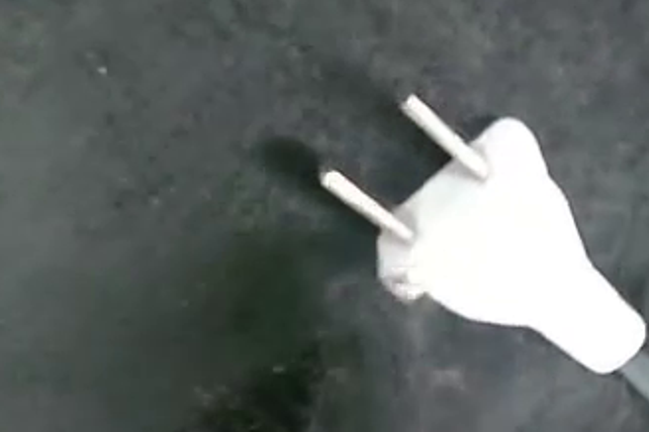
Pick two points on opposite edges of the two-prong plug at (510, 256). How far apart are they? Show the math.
True size ≈ 2.3 cm
Opposite edges: (486, 322), (546, 164)
Size in pixels = √((546 − 486)² + (322 − 164)²) = 169 px
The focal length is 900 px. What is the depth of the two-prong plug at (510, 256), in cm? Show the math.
Distance = focal length × true size ÷ size in pixels = 900 × 2.3 ÷ 169 = 12.2 cm
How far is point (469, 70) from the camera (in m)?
0.109
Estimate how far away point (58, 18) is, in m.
0.097
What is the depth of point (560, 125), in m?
0.115
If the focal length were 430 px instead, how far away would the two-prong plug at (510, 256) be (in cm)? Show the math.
Distance = focal length × true size ÷ size in pixels = 430 × 2.3 ÷ 169 = 5.9 cm
